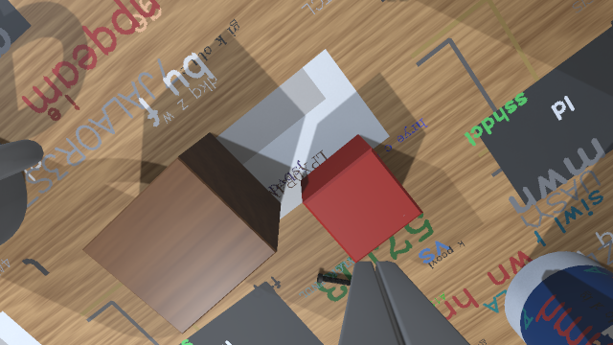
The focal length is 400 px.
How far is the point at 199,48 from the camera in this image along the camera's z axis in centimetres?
17.2

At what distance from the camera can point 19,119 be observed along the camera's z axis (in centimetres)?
17.7

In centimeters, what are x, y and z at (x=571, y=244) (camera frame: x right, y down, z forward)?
(13.5, 3.7, 20.2)

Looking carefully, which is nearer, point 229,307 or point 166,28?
point 166,28

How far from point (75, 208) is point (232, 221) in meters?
0.10

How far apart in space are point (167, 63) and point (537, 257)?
0.667ft

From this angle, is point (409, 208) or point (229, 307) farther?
point (229, 307)

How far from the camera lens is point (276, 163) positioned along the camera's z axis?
7.33 inches

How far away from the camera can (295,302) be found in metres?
0.20

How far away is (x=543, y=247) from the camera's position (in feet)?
0.66

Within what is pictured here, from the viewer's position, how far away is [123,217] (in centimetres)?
13.5

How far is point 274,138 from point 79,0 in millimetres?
99

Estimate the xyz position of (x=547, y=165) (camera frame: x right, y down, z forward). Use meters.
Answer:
(0.116, -0.003, 0.191)

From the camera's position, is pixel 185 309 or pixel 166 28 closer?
pixel 185 309

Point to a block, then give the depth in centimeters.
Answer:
(357,198), 15.6 centimeters

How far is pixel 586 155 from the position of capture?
7.51 inches

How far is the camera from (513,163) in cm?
19.0

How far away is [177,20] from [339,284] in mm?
145

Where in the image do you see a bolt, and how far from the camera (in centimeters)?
(332,280), 19.9 centimeters
